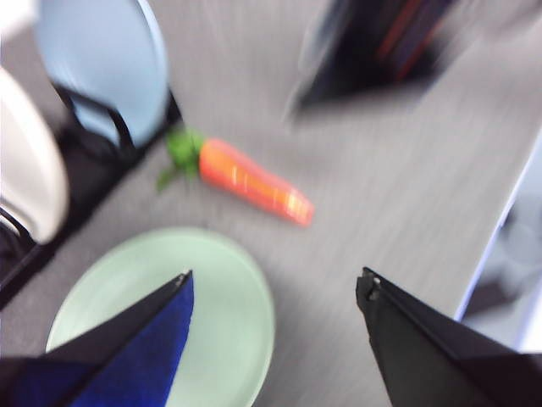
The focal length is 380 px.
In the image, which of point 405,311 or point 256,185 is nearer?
point 405,311

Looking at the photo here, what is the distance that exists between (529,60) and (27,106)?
0.578 meters

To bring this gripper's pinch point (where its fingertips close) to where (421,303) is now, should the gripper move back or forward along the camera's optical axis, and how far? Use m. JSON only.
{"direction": "back", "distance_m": 0.029}

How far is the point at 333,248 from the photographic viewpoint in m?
0.398

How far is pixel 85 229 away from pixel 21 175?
87 millimetres

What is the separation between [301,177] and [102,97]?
0.865 ft

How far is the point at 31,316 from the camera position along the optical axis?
394 mm

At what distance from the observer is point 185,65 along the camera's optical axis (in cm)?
57.3

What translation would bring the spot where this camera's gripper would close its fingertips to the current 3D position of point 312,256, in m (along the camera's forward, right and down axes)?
(0.262, 0.036, 0.027)

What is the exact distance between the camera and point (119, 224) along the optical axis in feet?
1.446

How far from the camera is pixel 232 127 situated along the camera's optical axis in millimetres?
500

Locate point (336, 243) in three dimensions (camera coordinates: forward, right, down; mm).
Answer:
(400, 62, 41)

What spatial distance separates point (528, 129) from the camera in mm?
452

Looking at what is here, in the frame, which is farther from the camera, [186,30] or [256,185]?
[186,30]

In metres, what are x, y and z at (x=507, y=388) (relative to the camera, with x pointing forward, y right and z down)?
(0.062, 0.037, 0.030)

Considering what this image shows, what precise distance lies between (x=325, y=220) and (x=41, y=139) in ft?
0.899

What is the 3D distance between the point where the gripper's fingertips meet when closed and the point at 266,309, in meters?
0.227

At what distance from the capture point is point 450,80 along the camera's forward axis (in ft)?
1.644

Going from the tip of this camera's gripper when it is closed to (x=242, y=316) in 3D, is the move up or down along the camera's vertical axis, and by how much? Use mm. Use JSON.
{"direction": "down", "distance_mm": 77}

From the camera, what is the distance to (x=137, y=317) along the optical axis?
9.5 centimetres

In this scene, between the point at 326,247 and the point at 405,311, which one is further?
the point at 326,247

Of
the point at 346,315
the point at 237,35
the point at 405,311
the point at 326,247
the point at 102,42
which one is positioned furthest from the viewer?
the point at 237,35

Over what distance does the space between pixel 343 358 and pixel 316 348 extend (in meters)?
0.025

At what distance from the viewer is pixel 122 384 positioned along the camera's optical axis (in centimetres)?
8.3

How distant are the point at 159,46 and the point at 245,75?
165mm

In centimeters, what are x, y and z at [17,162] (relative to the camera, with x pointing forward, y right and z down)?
(38.2, -25.7, -4.1)

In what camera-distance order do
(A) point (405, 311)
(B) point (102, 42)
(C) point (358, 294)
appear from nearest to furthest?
(A) point (405, 311), (C) point (358, 294), (B) point (102, 42)
